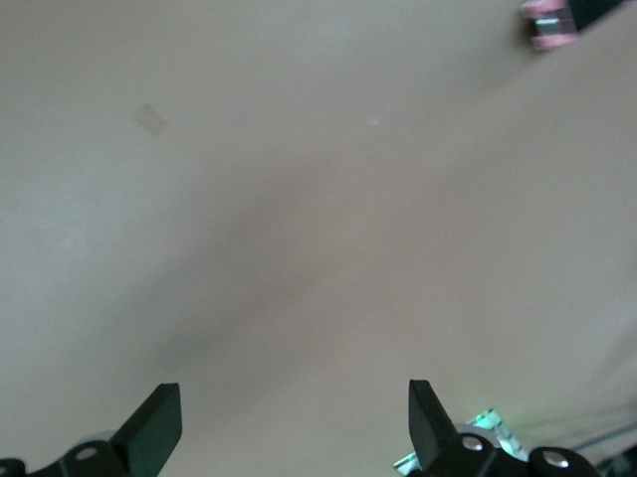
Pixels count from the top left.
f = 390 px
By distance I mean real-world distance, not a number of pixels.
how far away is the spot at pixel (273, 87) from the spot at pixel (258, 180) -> about 9.9 centimetres
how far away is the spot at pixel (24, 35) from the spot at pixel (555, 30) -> about 52.5 centimetres
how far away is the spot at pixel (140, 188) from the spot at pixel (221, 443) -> about 39.7 centimetres
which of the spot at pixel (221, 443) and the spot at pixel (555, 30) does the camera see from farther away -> the spot at pixel (221, 443)
